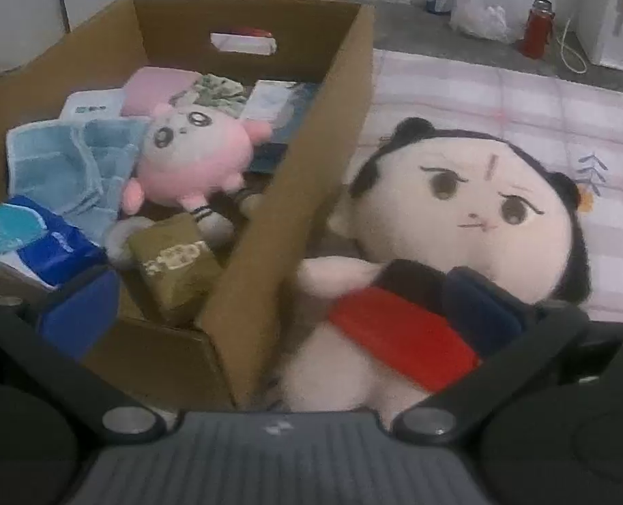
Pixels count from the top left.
Prompt: Find the depth of the red sash. No need to be exact. (Use "can't see it" if it's out of view.)
Response: 11 in

Prompt: Locate the gold packet with one point. (Use "can't see it" if it's out of view.)
Response: column 173, row 268

Prompt: From where this photo was taken, how far away is the spot at column 296, row 189? No need to be exact.
Response: 14 in

Prompt: I need to know: is the pink plush @ column 190, row 159 nearer the camera than the spot at column 160, row 374 is? (yes/no)
(Use "can't see it" if it's out of view.)
Response: no

